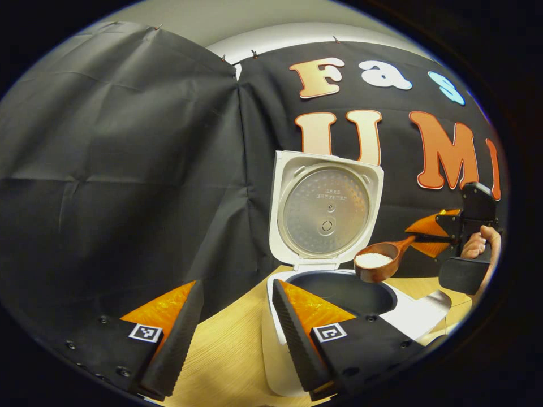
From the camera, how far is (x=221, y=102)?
30.33 inches

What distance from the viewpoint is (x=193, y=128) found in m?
0.60

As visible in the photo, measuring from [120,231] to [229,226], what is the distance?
0.41 meters

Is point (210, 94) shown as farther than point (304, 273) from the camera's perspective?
Yes

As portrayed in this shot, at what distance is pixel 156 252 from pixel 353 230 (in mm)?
554

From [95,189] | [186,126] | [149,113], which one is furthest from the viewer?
[186,126]

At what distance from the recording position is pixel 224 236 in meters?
0.67

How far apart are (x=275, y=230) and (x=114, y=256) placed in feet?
1.49

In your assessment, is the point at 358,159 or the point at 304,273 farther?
the point at 358,159

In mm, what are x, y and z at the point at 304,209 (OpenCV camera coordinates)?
(61, 12, 329)

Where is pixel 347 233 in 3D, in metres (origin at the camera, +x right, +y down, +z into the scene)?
(0.159, 0.067, 0.349)

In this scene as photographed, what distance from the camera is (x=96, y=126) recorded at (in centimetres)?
27.6

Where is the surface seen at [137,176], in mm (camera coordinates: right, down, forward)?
(-381, -95, 413)

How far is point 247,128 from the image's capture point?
2.800 feet

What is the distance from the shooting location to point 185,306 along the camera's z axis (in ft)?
0.30

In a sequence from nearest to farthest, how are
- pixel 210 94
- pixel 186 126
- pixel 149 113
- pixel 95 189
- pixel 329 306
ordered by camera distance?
pixel 329 306
pixel 95 189
pixel 149 113
pixel 186 126
pixel 210 94

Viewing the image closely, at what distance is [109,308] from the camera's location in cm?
29.0

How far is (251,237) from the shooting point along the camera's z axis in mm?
762

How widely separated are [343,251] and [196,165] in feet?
1.89

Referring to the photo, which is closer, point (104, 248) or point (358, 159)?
point (104, 248)

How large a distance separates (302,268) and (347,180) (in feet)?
0.70

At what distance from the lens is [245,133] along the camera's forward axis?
0.85 meters

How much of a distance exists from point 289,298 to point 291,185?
231mm
